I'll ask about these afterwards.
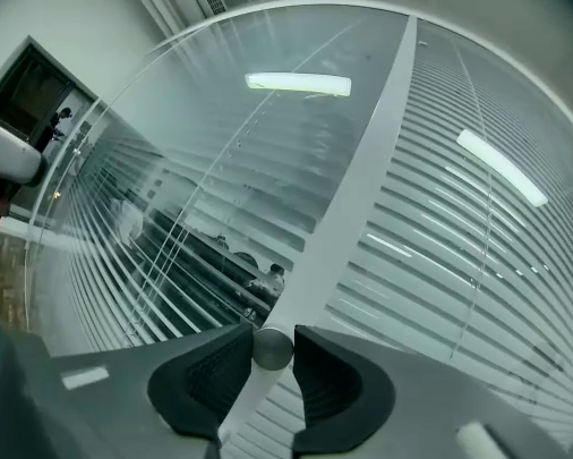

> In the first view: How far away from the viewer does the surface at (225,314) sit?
The surface at (225,314) has a depth from the camera of 15.5 centimetres.
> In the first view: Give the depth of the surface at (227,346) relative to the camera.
The distance between the lens and the surface at (227,346) is 7.4 centimetres.
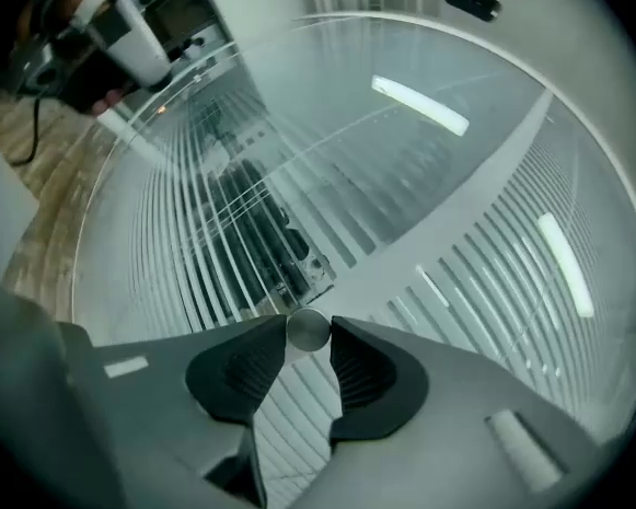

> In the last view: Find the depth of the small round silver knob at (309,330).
The range from the camera to the small round silver knob at (309,330) is 11.2 centimetres.
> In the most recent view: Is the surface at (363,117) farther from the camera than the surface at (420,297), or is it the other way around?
Seen from the camera, of the surface at (363,117) and the surface at (420,297) the further one is the surface at (363,117).
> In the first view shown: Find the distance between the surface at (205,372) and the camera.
Measured from the camera, the surface at (205,372) is 5.7 centimetres away.
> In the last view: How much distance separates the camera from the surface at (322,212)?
The surface at (322,212) has a depth from the camera of 18.0 centimetres.
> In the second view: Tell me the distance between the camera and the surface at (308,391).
The distance from the camera to the surface at (308,391) is 13.2 centimetres.
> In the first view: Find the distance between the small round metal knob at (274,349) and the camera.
The camera sees the small round metal knob at (274,349) at a depth of 9.9 centimetres.
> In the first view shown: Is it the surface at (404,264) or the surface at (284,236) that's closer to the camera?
Between the surface at (404,264) and the surface at (284,236), the one closer to the camera is the surface at (404,264).
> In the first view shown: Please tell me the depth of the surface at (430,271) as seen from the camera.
The estimated depth of the surface at (430,271) from the camera is 12.2 centimetres.
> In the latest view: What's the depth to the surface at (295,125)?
The surface at (295,125) appears at a camera distance of 22.4 centimetres.
